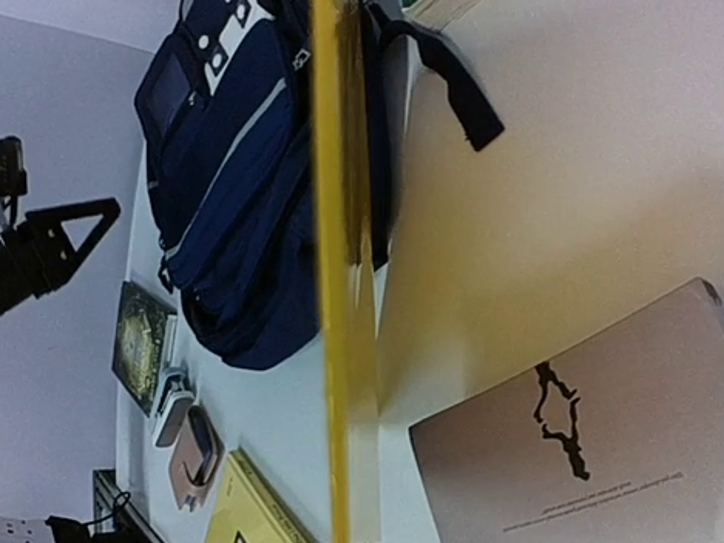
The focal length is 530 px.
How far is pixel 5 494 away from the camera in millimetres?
693

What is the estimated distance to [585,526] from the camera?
20.2 centimetres

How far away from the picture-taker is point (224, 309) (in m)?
0.42

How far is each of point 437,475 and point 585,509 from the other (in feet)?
0.28

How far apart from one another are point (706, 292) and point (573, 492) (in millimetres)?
104

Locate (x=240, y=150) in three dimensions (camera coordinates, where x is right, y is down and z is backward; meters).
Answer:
(-0.093, -0.093, -0.393)

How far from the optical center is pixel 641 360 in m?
0.20

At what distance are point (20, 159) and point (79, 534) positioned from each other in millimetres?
533

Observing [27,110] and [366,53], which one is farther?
[27,110]

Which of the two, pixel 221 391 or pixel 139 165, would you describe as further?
pixel 139 165

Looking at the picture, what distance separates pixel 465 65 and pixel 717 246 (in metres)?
0.20

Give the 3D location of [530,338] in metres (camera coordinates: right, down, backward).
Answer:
(0.093, 0.036, -0.281)

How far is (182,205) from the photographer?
0.51 metres

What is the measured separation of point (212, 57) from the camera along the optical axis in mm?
499

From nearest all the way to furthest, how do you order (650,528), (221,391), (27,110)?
(650,528)
(221,391)
(27,110)

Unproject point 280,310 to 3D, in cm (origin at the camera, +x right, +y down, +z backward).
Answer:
(-5.8, 2.8, -37.1)

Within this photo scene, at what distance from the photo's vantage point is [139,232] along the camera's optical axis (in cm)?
80.5

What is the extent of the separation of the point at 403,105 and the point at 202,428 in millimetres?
386

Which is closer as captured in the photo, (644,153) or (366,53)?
(644,153)

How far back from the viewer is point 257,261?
372 mm

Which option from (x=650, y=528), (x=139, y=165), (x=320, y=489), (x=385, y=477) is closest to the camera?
(x=650, y=528)

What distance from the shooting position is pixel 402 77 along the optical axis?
1.219ft

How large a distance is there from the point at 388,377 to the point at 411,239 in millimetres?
94
